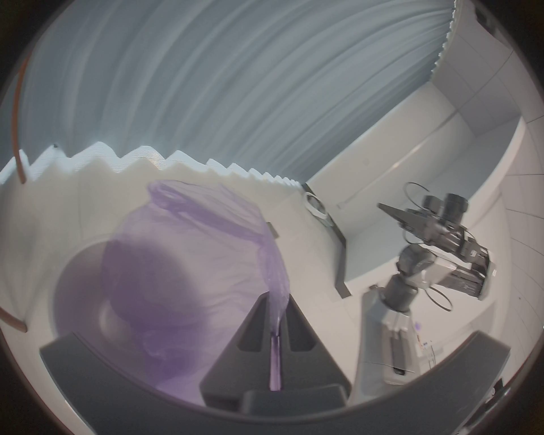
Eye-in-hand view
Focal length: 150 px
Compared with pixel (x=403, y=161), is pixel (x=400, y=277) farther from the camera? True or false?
false
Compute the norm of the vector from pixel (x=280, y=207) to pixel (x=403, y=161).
171.3 cm
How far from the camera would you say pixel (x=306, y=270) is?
92.0 cm
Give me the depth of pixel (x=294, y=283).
75.9 cm
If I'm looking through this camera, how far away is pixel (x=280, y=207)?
120.4 cm
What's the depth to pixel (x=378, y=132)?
144.5 cm
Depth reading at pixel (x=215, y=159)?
82.6 cm
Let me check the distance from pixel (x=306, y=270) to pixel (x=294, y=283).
19.5 cm
